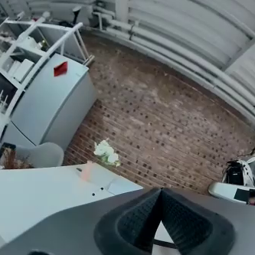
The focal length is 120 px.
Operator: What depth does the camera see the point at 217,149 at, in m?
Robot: 1.419 meters
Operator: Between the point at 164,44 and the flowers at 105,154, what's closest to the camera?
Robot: The flowers at 105,154
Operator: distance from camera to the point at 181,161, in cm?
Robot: 143.4 centimeters
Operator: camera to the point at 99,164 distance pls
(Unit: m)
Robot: 1.506 meters
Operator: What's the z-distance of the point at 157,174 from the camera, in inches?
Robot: 56.0 inches
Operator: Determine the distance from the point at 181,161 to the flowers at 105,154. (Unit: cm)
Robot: 116.1 centimeters
